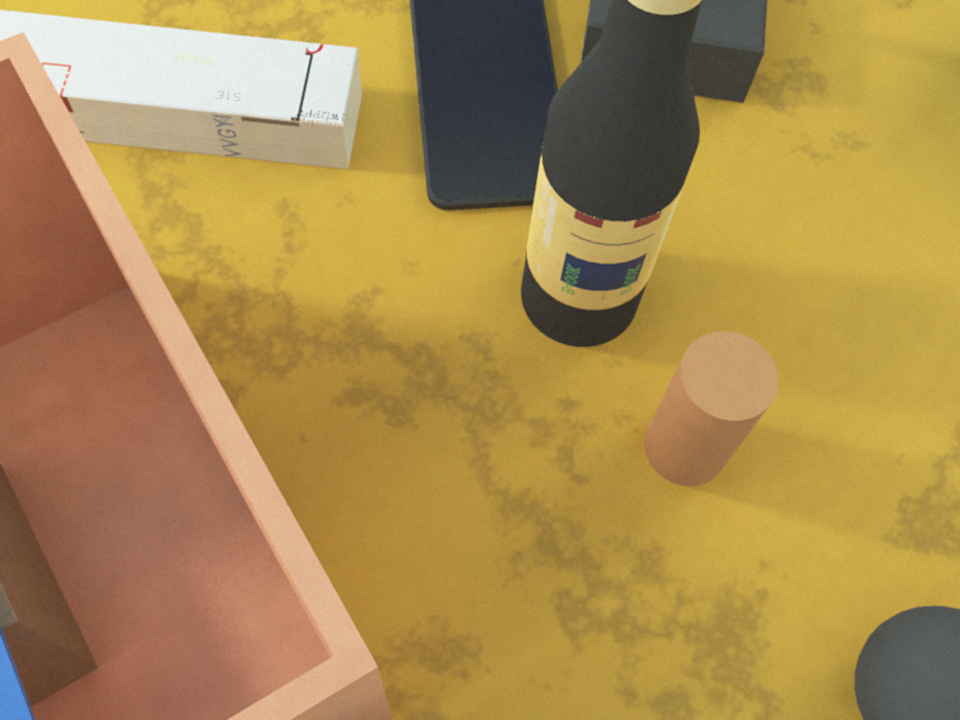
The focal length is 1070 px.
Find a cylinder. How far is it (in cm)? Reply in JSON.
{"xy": [710, 407], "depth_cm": 42.9}
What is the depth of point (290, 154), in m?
0.56
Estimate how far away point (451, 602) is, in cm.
47.4
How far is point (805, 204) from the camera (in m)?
0.57
